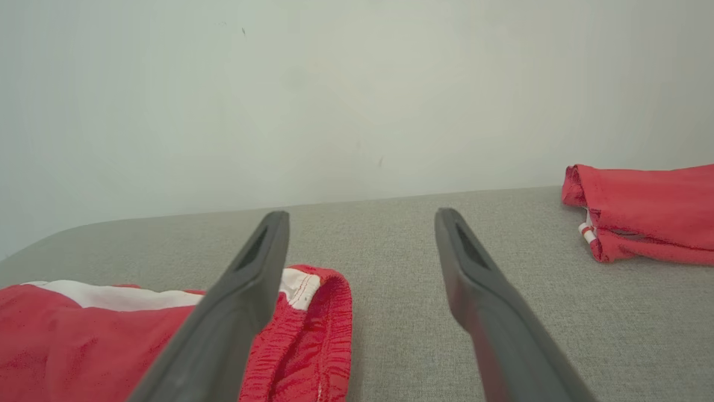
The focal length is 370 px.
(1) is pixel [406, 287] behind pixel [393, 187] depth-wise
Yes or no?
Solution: no
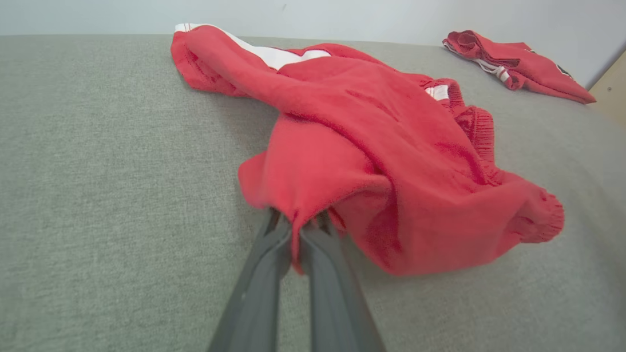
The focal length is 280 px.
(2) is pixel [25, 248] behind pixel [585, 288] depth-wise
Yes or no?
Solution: no
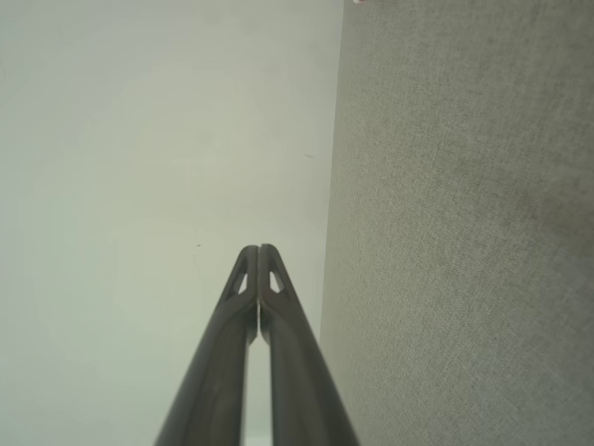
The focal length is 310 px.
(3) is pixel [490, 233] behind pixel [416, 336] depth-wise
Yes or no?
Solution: no
